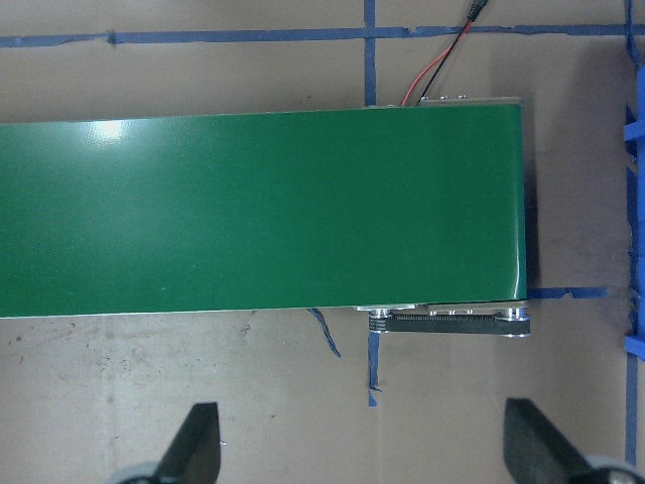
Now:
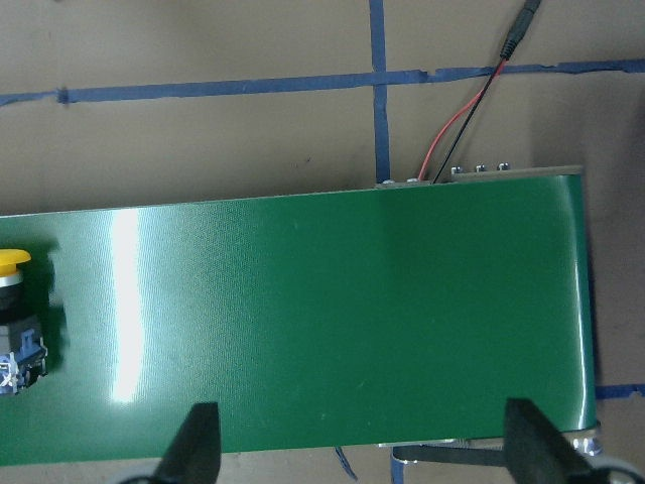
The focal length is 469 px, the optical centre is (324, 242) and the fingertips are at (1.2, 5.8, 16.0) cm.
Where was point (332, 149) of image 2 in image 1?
[329, 89]
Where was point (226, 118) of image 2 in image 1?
[245, 60]
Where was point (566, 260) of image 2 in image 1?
[508, 170]
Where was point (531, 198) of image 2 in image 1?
[482, 120]
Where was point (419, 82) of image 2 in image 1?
[402, 36]
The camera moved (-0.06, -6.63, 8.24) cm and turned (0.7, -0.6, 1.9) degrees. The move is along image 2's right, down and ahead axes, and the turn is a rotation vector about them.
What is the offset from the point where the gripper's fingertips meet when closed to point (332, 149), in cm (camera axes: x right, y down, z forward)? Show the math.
In image 1: (329, 89)
Lens distortion: small
With the camera's turn undone = (329, 89) rotated by (-0.7, 0.6, -1.9) degrees = (329, 95)
Shift in y = 95 - 149 = -54 px
Pixels from centre = 95 - 242 = -147 px
Depth = (focal length * move down - pixels from centre * move ahead) / shift = (469 * (-6.63) - (-147) * 8.24) / (-54) = (-3109.47 - (-1211.28)) / (-54) = -1898.19 / (-54) = 35.2 cm
Right of the camera = (x - centre x) * depth / focal length = (332 - 324) * 35.2 / 469 = 0.6 cm
Down from the camera = (y - centre y) * depth / focal length = (149 - 242) * 35.2 / 469 = -7.0 cm
Offset = (right, down, depth) - fingertips = (0.6, -7.0, 35.2) - (1.2, 5.8, 16.0) = (-0.6, -12.8, 19.2) cm
Would the fingertips close on that exact spot? no
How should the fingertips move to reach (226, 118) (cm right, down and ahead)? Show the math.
In image 1: (245, 60)
Lens distortion: small
With the camera's turn undone = (245, 60) rotated by (-0.7, 0.6, -1.9) degrees = (245, 69)
Shift in y = 69 - 118 = -49 px
Pixels from centre = 69 - 242 = -173 px
Depth = (focal length * move down - pixels from centre * move ahead) / shift = (469 * (-6.63) - (-173) * 8.24) / (-49) = (-3109.47 - (-1425.52)) / (-49) = -1683.95 / (-49) = 34.4 cm
Right of the camera = (x - centre x) * depth / focal length = (226 - 324) * 34.4 / 469 = -7.2 cm
Down from the camera = (y - centre y) * depth / focal length = (118 - 242) * 34.4 / 469 = -9.1 cm
Offset = (right, down, depth) - fingertips = (-7.2, -9.1, 34.4) - (1.2, 5.8, 16.0) = (-8.4, -14.9, 18.4) cm
Would the fingertips close on that exact spot? no
